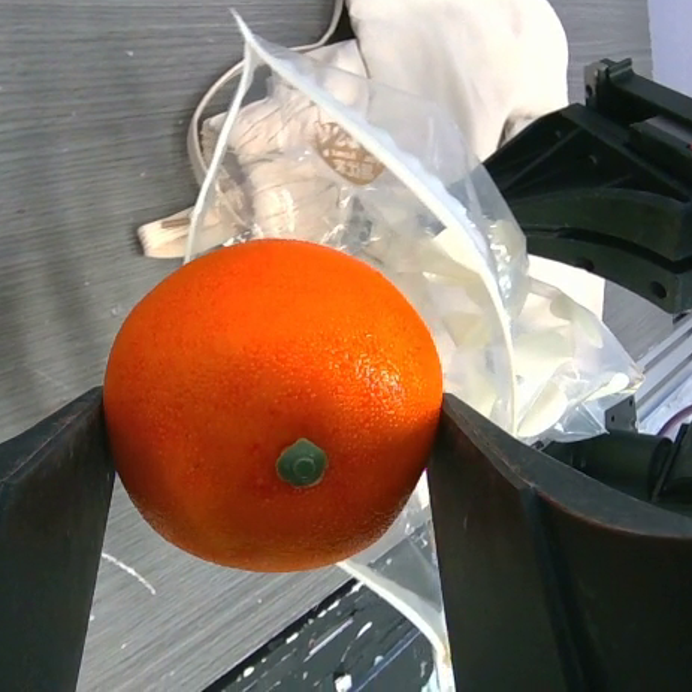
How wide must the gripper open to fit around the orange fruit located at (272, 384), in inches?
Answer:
2.8
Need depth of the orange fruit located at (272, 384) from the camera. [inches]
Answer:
4.3
